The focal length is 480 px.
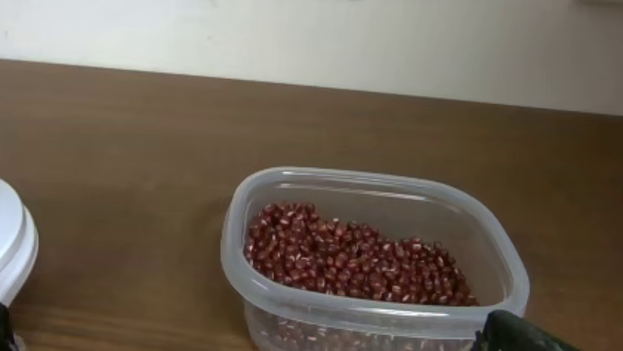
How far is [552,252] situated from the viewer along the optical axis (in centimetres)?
41.2

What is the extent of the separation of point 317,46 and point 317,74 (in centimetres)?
3.8

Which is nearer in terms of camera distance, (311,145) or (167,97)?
(311,145)

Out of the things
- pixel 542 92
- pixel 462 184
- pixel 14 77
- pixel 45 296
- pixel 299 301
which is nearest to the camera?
pixel 299 301

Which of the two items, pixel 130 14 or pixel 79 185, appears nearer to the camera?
pixel 79 185

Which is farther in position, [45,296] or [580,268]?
[580,268]

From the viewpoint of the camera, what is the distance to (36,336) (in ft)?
0.879

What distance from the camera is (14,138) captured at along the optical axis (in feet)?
1.415

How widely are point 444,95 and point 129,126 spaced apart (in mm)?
400

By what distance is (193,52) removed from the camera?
592 mm

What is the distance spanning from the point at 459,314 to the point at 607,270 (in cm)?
22.9

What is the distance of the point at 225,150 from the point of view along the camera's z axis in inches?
18.44

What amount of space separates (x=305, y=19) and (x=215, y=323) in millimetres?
400

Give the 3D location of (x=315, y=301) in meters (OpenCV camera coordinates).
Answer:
(0.001, 0.059, 0.231)

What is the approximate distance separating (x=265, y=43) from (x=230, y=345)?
405mm

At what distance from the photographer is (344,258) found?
29.9 centimetres

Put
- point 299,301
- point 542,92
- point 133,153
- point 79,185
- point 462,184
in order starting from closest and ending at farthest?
point 299,301 → point 79,185 → point 133,153 → point 462,184 → point 542,92

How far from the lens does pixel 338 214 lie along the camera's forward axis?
13.00 inches

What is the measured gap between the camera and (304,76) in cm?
62.0

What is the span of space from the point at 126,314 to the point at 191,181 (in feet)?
0.491

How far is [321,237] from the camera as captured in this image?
309 millimetres

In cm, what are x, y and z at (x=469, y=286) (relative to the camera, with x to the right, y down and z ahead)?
(9.4, 6.6, 30.6)

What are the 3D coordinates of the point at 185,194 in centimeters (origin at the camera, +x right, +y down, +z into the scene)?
(-10.8, 1.6, 40.2)
